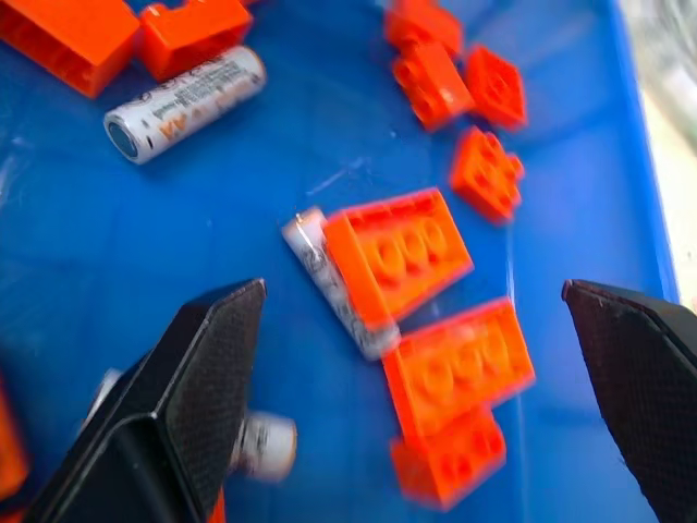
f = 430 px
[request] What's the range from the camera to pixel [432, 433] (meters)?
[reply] 0.126 meters.
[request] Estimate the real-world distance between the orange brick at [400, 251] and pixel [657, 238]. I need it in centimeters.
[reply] 8.4 centimeters.
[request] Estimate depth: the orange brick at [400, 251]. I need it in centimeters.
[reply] 13.1 centimeters.
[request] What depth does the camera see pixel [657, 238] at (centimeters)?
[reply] 13.6 centimeters.
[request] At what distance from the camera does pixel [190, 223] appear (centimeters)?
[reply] 12.5 centimeters.
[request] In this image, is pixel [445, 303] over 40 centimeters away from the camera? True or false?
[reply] False.
